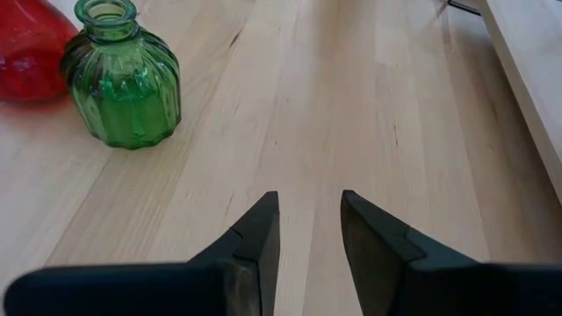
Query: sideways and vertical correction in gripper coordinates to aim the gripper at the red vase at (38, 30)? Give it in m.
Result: Left: 0.157 metres, up: 0.068 metres.
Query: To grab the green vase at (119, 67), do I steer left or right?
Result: Left.
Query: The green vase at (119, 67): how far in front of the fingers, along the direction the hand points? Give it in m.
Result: Approx. 0.065 metres.
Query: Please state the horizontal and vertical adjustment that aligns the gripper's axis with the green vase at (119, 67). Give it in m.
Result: Left: 0.097 metres, up: 0.048 metres.
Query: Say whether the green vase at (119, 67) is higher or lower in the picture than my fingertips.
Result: Higher.
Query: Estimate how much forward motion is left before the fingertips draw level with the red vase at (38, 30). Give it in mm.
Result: Approx. 92 millimetres.
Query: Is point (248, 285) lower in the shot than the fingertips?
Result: Yes.
